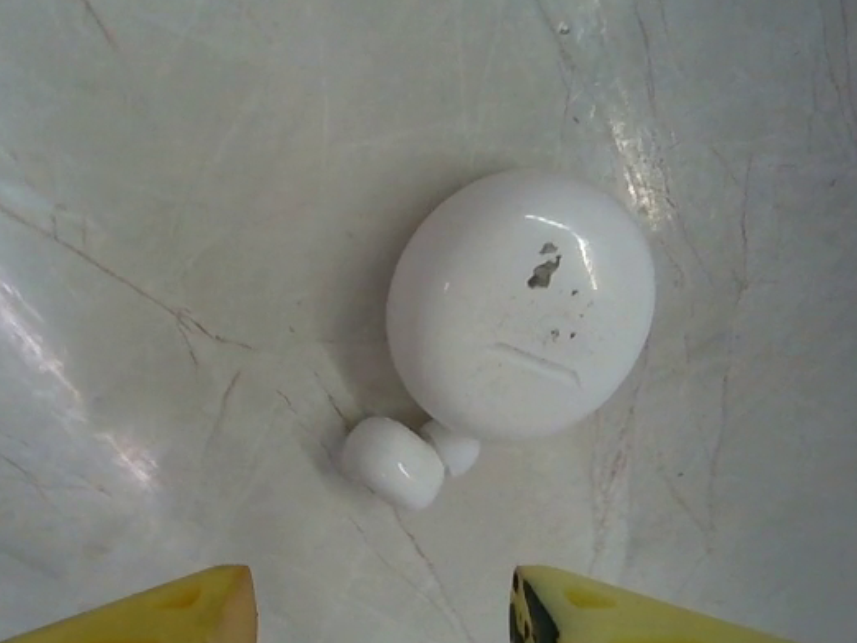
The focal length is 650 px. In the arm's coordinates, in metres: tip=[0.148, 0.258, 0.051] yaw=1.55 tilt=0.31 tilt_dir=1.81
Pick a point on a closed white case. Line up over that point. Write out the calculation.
Closed white case: at (520, 305)
Where the gripper would land: (321, 460)
Offset right in the image ≈ 0.029 m
Offset up in the image ≈ 0.036 m
Image right, in the arm's axes = (cos(yaw), sin(yaw)) = (cos(1.55), sin(1.55)) = (0.021, 1.000)
Image up, in the arm's axes = (-sin(yaw), cos(yaw)) = (-1.000, 0.021)
Move = offset right × image right + offset up × image up = 0.029 × (0.021, 1.000) + 0.036 × (-1.000, 0.021) = (-0.035, 0.030) m
New position = tip + move = (0.148, 0.258) + (-0.035, 0.030) = (0.113, 0.288) m
Length of the move = √((-0.035)² + 0.030²) = 0.046 m
Lined up before moving (within 0.02 m)? 0.046 ≥ 0.02, so no
